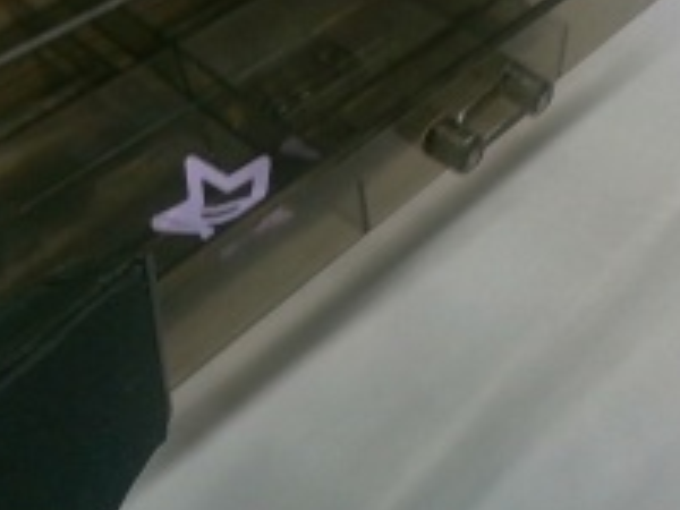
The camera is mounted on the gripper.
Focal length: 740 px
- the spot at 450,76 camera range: 16 cm
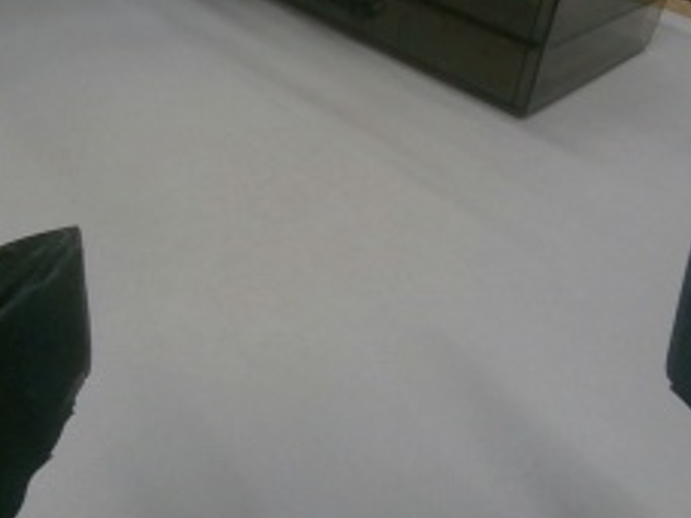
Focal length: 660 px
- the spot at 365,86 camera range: 32 cm
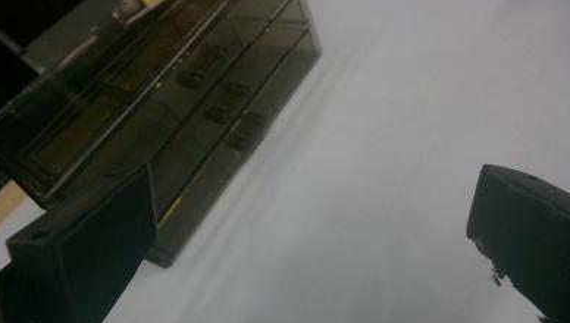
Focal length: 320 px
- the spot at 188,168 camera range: 22 cm
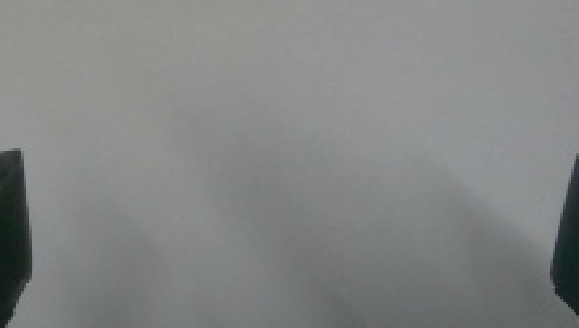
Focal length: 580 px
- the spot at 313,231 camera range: 15 cm
